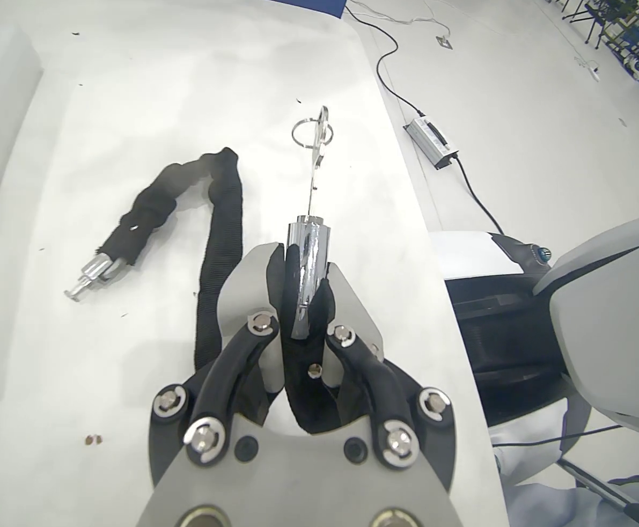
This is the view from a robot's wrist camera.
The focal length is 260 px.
Question: Estimate depth: the bench at pixel 136,88. Use mm.
Answer: 234 millimeters.

Question: 240 millimeters — is the lock at pixel 309,239 closer than that to the camera?
Answer: Yes.

Question: Give me the range from the camera to the spot at pixel 311,155. Use mm.
Answer: 270 millimeters.

Question: Who is nearer to the camera, the spot at pixel 493,27 or the spot at pixel 416,86?
Answer: The spot at pixel 416,86.

Question: Which is the closer of the two, the spot at pixel 302,404 or the spot at pixel 528,416?
Answer: The spot at pixel 302,404.

Question: Work out how far the spot at pixel 133,159 is from the camera's viewpoint. Use mm.
Answer: 206 millimeters.

